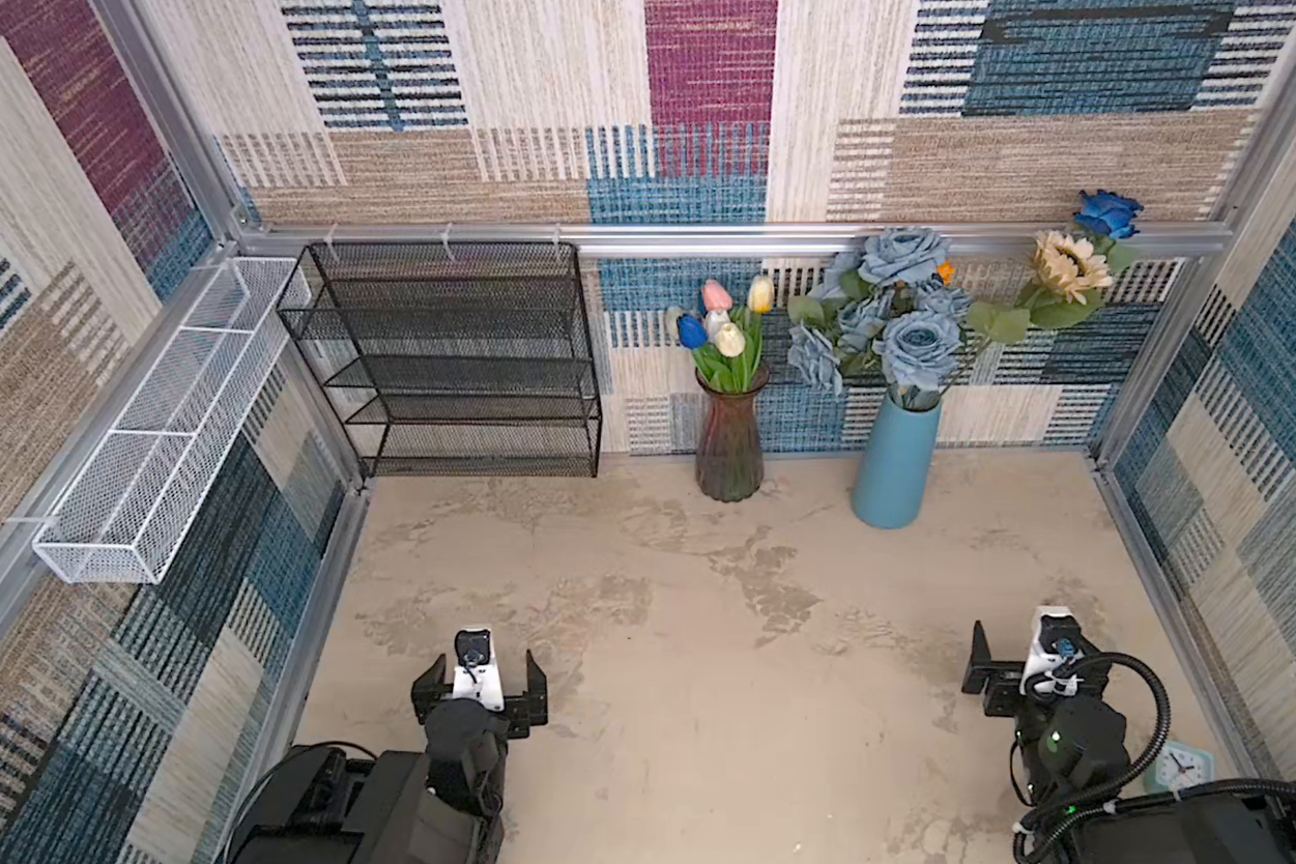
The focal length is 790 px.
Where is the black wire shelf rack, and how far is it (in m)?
(479, 356), 1.131 m
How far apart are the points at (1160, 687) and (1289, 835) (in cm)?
15.9
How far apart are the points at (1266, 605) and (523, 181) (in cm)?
101.9
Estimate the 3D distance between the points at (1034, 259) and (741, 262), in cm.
36.4
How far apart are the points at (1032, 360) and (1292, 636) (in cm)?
49.5
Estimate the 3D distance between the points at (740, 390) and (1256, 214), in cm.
65.7
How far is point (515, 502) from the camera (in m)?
1.19
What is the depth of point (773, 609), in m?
1.06
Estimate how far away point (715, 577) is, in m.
1.10
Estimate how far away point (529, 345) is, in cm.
111.8
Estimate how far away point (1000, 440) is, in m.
1.29
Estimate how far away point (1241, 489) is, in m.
0.98
